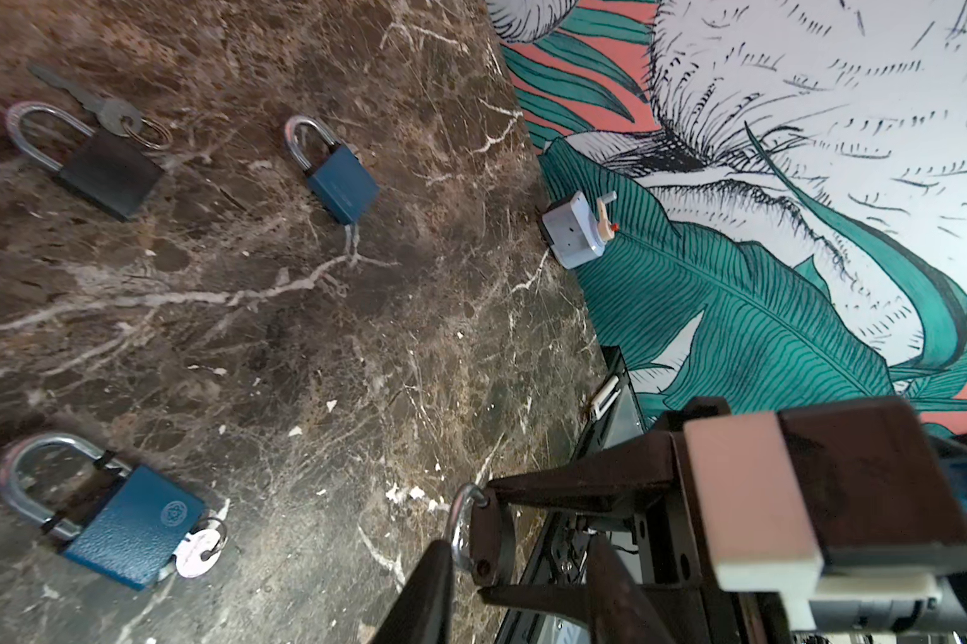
**If the gripper's lateral error is its position minus the steel shackle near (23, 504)'s, with rightward positive in the camera view, is that error positive or negative?**
positive

**Were the photo reflected across its horizontal midline, where would the black padlock near (107, 173) end up, left or right?**
left

**Rotate the picture 90 degrees clockwise. Does the open-shackle blue padlock near (343, 185) end up below or above the steel shackle?**
below

**If a gradient fades the image to black at its top edge, which of the small key near (116, 115) or the steel shackle would be dimmed more?**
the small key

**Would the steel shackle need a longer hook than the open-shackle blue padlock near (343, 185) to pull it in to the camera?**
no

**Suppose someone stood far beyond both objects, looking straight back toward the camera. Which would be farther from them, the steel shackle or the open-shackle blue padlock near (343, 185)?**
the steel shackle

